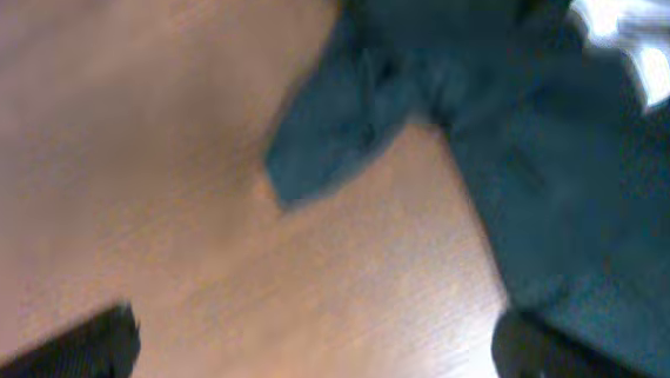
the point at (x=227, y=302) to the point at (x=270, y=11) straight line (centimetres): 18.1
the blurred T-shirt at (x=554, y=174) → the short sleeve at (x=336, y=132) length (centimetres): 12.8
distance camera to the short sleeve at (x=336, y=132) (centimetres): 22.7
depth at the point at (x=275, y=105) (centimetres): 23.2
the blurred T-shirt at (x=554, y=174) camera range (centimetres): 22.5
the brown wooden table at (x=119, y=126) depth value (centimetres): 22.9
range to the point at (x=327, y=61) (centimetres): 23.3
